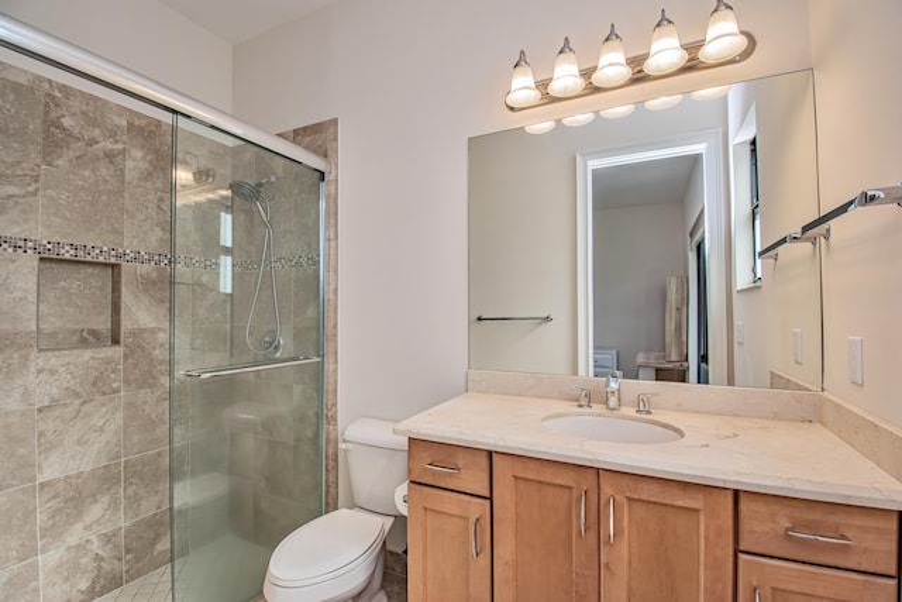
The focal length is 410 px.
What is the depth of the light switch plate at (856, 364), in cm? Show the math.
Edges: (855, 336), (856, 385)
True size ~ 12.7 cm
Size in the image = sqrt((856 - 855)**2 + (385 - 336)**2) = 49 px
Distance = focal length * true size / size in the image = 410 * 12.7 / 49 = 106.3 cm
